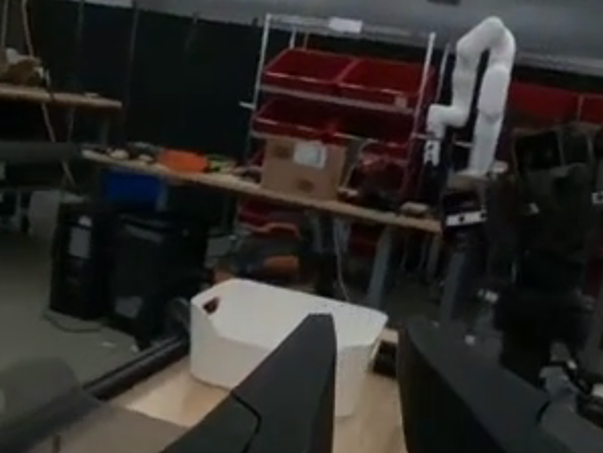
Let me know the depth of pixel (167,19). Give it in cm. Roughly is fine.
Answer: It's about 482 cm away.
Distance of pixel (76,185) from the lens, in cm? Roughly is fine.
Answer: Somewhere near 404 cm.
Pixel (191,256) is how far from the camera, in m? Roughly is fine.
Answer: It's 3.18 m away.
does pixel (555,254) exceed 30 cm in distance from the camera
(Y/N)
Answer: Y
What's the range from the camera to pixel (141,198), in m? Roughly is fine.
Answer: Pixel (141,198) sits about 3.39 m away.
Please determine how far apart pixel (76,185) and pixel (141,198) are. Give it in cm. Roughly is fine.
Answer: approx 86 cm
